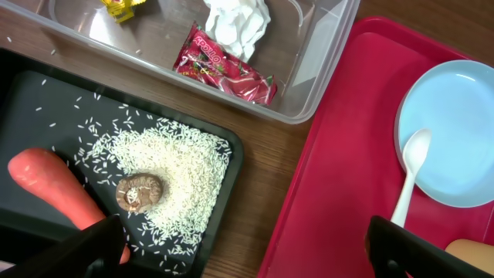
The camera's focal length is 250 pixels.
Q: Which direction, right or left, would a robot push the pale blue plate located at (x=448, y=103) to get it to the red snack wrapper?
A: left
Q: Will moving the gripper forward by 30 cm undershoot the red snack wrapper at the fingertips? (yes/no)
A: No
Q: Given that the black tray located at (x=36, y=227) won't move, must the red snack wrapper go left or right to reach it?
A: left
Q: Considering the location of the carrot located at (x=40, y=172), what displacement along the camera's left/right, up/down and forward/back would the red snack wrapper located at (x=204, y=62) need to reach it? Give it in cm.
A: left by 16, then down by 11, then back by 1
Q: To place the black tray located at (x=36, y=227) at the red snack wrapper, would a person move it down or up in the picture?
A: up
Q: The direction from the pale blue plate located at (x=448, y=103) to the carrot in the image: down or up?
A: down
